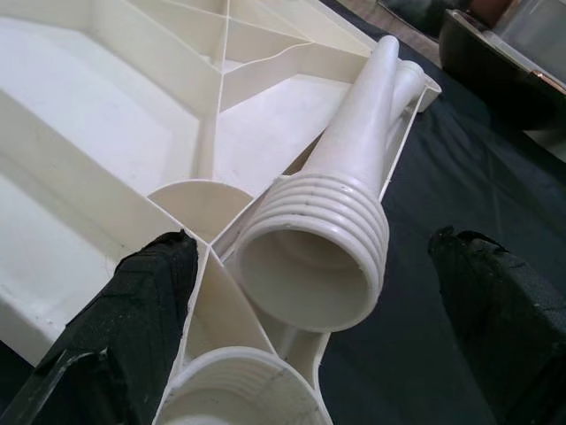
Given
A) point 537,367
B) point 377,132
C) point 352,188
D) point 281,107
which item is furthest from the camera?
point 281,107

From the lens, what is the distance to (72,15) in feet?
0.723

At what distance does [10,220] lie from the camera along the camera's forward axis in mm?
127

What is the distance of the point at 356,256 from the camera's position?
106 mm

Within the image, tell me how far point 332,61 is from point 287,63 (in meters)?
0.068

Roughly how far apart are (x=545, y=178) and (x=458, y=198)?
29.6 centimetres

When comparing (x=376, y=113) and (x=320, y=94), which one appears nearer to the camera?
(x=376, y=113)

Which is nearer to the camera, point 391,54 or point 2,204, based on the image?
point 2,204

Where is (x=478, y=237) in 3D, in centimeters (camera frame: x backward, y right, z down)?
(-9.0, 4.9, 0.8)

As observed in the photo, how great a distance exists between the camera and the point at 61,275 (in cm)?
12.4

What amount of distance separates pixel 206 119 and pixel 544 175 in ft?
1.766

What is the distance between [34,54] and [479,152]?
0.471 metres

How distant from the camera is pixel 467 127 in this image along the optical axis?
51.5 centimetres

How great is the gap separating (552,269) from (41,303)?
38.8 centimetres

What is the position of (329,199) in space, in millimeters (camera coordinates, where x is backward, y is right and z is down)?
(-112, 14, -3)

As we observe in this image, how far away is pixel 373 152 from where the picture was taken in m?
0.167

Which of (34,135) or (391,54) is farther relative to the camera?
(391,54)

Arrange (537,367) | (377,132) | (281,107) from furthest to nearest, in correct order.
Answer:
(281,107)
(377,132)
(537,367)

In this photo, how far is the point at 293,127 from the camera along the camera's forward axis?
26.9 cm

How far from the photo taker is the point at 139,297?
6.6 centimetres

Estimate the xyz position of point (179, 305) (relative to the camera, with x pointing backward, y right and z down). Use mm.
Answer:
(-86, -25, 23)

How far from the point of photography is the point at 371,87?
234mm

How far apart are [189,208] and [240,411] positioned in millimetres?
84
